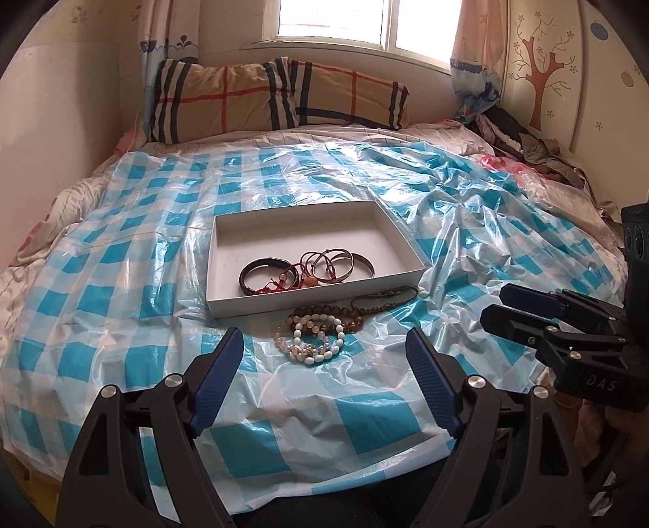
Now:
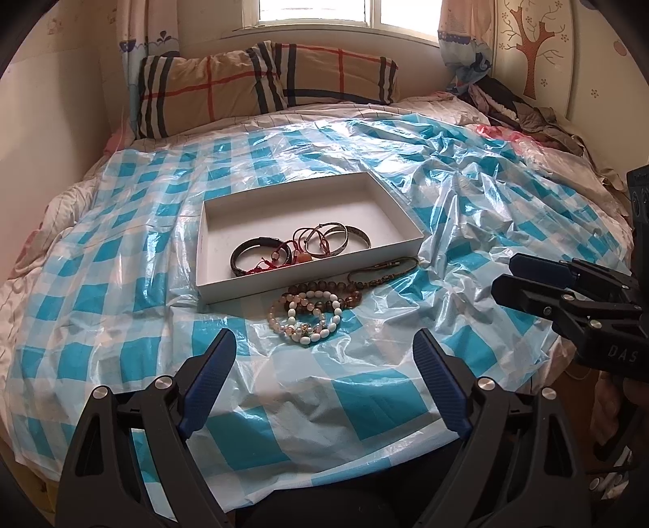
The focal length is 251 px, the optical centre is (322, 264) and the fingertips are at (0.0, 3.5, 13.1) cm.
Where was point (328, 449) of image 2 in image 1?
[327, 462]
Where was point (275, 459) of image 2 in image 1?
[277, 468]
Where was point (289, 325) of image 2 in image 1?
[294, 345]
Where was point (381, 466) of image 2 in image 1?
[376, 479]
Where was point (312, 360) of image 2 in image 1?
[316, 380]
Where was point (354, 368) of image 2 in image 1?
[354, 389]
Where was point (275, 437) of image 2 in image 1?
[279, 448]
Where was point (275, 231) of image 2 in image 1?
[283, 253]
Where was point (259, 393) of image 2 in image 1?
[266, 408]
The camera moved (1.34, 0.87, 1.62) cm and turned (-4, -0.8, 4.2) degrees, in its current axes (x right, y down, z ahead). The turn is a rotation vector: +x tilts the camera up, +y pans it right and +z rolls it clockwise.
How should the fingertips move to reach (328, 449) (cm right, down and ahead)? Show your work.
Same point in image 1: (327, 462)
Lens distortion: too large to triangulate
Depth by eye ≈ 14.7 cm
Right of the camera ≈ 0.4 cm
Down from the camera ≈ 13.6 cm
Offset = (right, down, depth) - fingertips = (0.4, 13.6, 14.7) - (0.0, 3.5, 13.1) = (0.4, 10.1, 1.6) cm
Would closing now pinch that exact spot? no
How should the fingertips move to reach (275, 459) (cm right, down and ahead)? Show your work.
Same point in image 1: (277, 468)
Lens distortion: too large to triangulate
Depth by eye ≈ 14.7 cm
Right of the camera ≈ -3.6 cm
Down from the camera ≈ 14.9 cm
Offset = (right, down, depth) - fingertips = (-3.6, 14.9, 14.7) - (0.0, 3.5, 13.1) = (-3.6, 11.4, 1.6) cm
Would closing now pinch that exact spot? no
